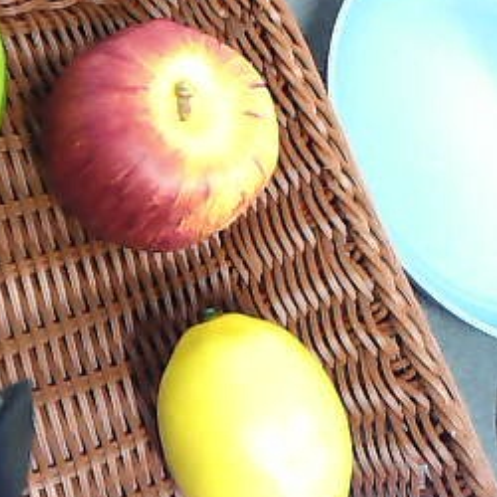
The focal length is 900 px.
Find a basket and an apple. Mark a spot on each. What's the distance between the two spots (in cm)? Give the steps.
Basket: pixel (46, 265), depth ≈ 31.0 cm
Apple: pixel (160, 136), depth ≈ 26.6 cm
Gap across the image ≈ 6.0 cm
Depth gap = 31.0 - 26.6 = 4.4 cm
Total distance = √(gap across the image² + depth gap²) = √(6.0² + 4.4²) = 7.4 cm
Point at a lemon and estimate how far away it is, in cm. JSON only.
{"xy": [251, 434], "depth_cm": 26.7}
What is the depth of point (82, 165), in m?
0.268
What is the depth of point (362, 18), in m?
0.414
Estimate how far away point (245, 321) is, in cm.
29.0
